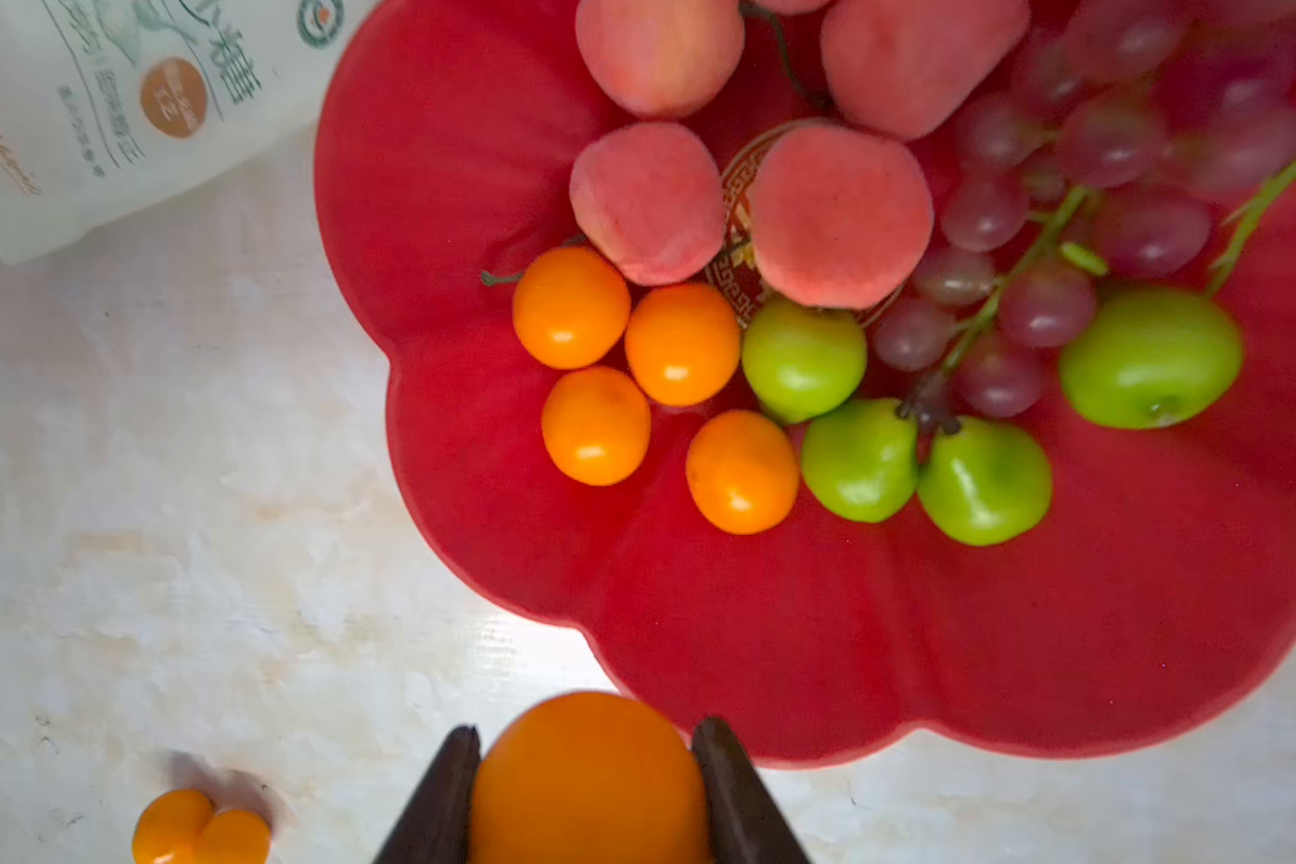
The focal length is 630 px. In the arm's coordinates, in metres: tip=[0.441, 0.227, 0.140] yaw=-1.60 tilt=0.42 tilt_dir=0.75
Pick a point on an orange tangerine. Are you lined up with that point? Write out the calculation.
Orange tangerine: at (683, 336)
Going straight down, the gripper lands at: (584, 758)
Offset right in the picture ≈ 0.000 m
Offset up in the picture ≈ 0.052 m
Picture right, in the arm's axes = (cos(yaw), sin(yaw)) = (cos(-1.60), sin(-1.60)) = (-0.029, -1.000)
Picture up, in the arm's axes = (-sin(yaw), cos(yaw)) = (1.000, -0.029)
Move = offset right × picture right + offset up × picture up = 0.000 × (-0.029, -1.000) + 0.052 × (1.000, -0.029) = (0.052, -0.002) m
New position = tip + move = (0.441, 0.227) + (0.052, -0.002) = (0.493, 0.225) m
Length of the move = √(0.052² + (-0.002)²) = 0.052 m
Lined up (within 0.02 m)? 0.052 ≥ 0.02, so no
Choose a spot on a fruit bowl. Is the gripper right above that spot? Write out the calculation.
Fruit bowl: at (1073, 641)
Going straight down, the gripper lands at: (584, 758)
Offset right in the picture ≈ 0.096 m
Offset up in the picture ≈ -0.014 m, ignoring height (the point only appears above the landing spot because of the viewpoint)
Picture right, in the arm's axes = (cos(yaw), sin(yaw)) = (cos(-1.60), sin(-1.60)) = (-0.029, -1.000)
Picture up, in the arm's axes = (-sin(yaw), cos(yaw)) = (1.000, -0.029)
Move = offset right × picture right + offset up × picture up = 0.096 × (-0.029, -1.000) + (-0.014) × (1.000, -0.029) = (-0.017, -0.096) m
New position = tip + move = (0.441, 0.227) + (-0.017, -0.096) = (0.424, 0.131) m
Length of the move = √((-0.017)² + (-0.096)²) = 0.097 m
Lined up (within 0.02 m)? 0.097 ≥ 0.02, so no
